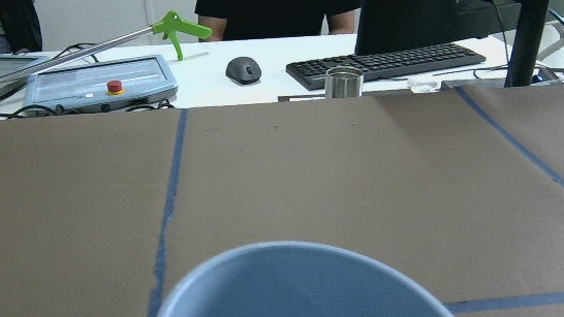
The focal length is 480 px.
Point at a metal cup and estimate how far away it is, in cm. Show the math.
Location: (344, 82)
Opposite edges: (324, 82), (363, 82)
Size in the image = 363 - 324 = 39 px
Real size: about 5.7 cm
Distance from the camera = focal length * real size / size in the image = 480 * 5.7 / 39 = 70.2 cm
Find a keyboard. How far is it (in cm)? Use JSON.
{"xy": [386, 65], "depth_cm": 104.5}
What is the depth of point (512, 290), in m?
0.36
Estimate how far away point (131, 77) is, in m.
1.01
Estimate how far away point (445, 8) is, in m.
0.75
